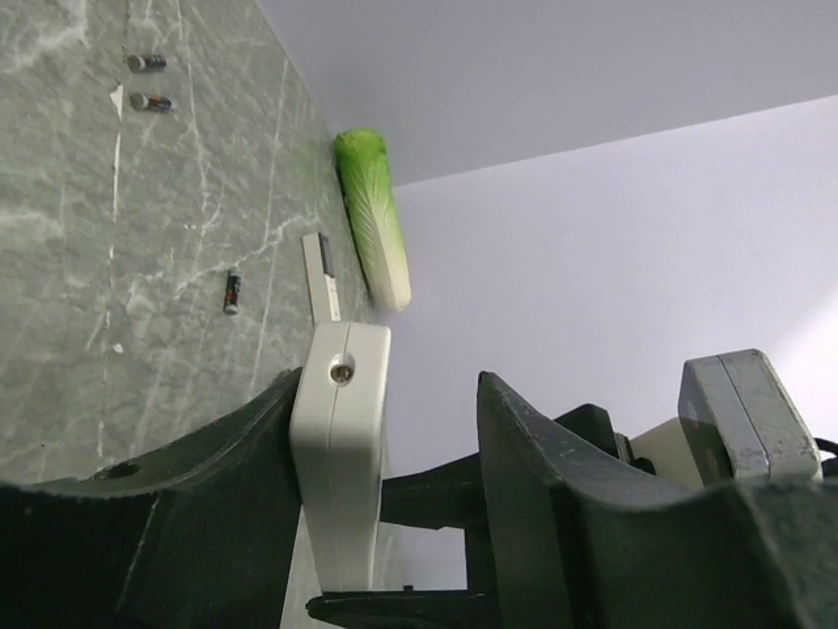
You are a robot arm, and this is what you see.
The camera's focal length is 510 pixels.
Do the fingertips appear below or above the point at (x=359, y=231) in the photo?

below

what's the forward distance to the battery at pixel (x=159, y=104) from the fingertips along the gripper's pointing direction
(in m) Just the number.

0.257

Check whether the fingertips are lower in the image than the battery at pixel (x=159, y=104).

yes

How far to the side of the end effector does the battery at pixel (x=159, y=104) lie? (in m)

left: 0.178

